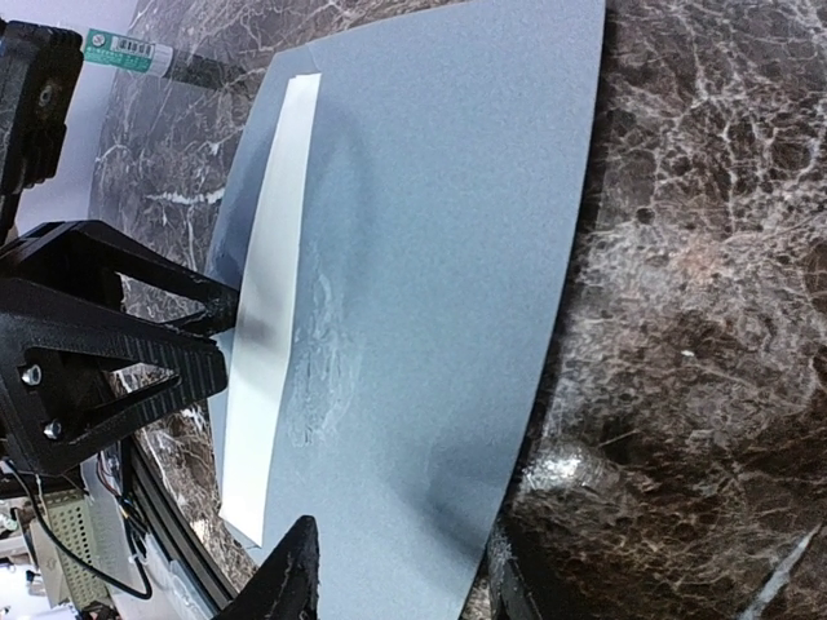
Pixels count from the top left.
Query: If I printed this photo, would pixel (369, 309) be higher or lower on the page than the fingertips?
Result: higher
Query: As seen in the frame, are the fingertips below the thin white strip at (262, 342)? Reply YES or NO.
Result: YES
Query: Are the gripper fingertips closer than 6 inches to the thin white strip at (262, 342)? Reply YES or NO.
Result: YES
